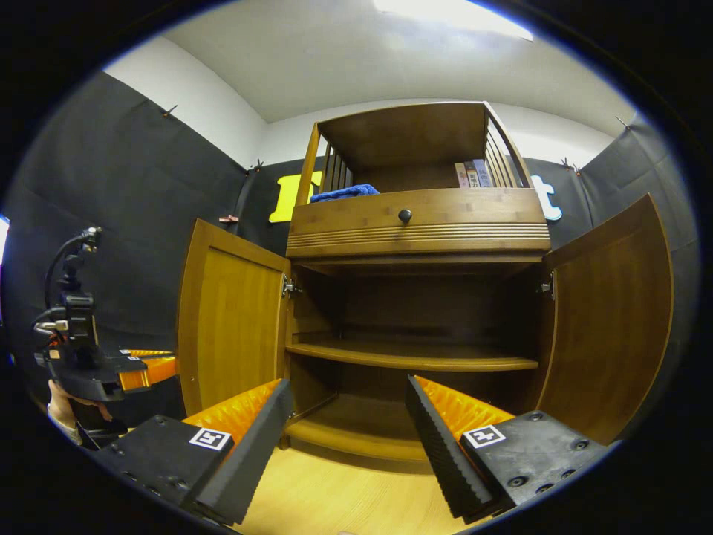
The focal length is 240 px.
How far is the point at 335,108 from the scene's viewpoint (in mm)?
1963

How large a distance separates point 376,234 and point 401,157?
622mm

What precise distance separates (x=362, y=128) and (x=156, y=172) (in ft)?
2.984

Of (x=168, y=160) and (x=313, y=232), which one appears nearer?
(x=313, y=232)

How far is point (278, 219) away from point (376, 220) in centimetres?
78.6

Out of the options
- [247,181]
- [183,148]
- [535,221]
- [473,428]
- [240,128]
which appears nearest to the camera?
[473,428]

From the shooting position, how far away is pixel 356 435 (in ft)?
1.497

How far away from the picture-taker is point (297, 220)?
55.6 centimetres

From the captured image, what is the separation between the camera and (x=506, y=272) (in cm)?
49.6

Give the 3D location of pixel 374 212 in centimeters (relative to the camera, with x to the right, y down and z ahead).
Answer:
(3.9, -13.0, 48.8)

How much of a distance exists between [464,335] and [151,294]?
47.00 inches

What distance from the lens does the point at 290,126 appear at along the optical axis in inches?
80.57

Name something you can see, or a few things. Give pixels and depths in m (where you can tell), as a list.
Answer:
- brown wooden shoe cabinet (419, 238): 0.436 m
- blue cloth (344, 192)

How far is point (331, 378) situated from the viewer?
0.706m

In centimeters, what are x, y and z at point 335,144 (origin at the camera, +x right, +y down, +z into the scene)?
(-7.9, -55.8, 83.8)

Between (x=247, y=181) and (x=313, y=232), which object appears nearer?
(x=313, y=232)

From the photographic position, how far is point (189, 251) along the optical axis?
0.262m

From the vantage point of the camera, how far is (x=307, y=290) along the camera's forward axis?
613mm
